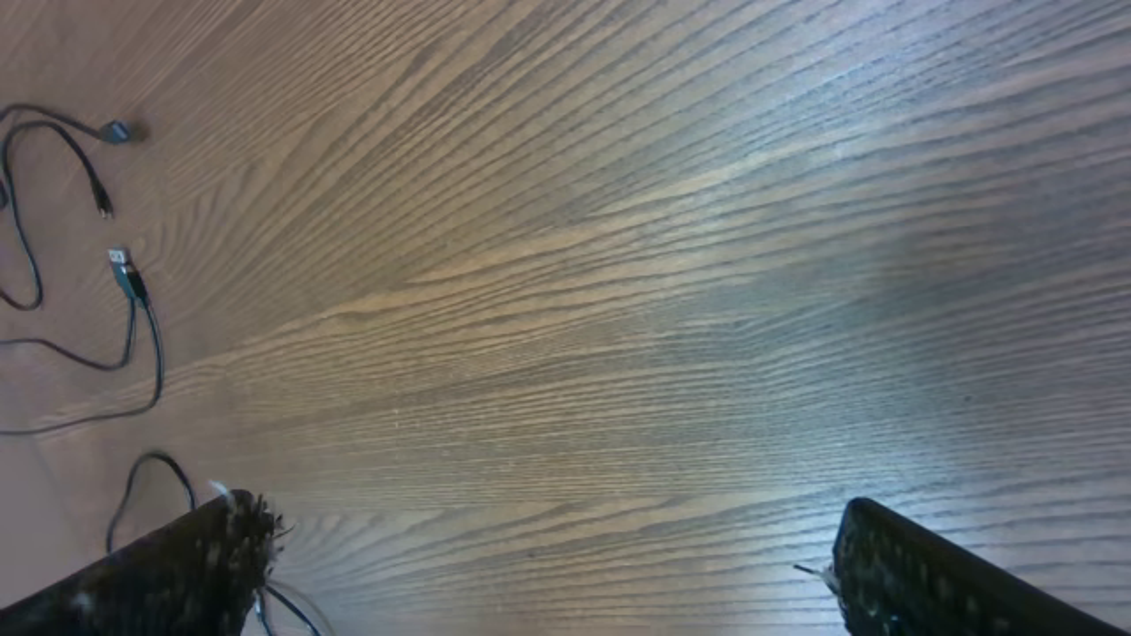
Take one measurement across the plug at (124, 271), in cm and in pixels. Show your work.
Physical size ≈ 5.1 cm
Edge pixels: (114, 250), (138, 299)
Apparent size = √((138 - 114)² + (299 - 250)²) = 55 px
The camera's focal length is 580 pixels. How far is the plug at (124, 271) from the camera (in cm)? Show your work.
Depth = focal length × physical size / apparent size = 580 × 5.1 / 55 = 53.8 cm
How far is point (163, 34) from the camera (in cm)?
42.7
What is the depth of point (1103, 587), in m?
0.235
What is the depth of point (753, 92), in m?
0.249
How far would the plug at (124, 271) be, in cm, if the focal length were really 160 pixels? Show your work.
Depth = focal length × physical size / apparent size = 160 × 5.1 / 55 = 14.8 cm
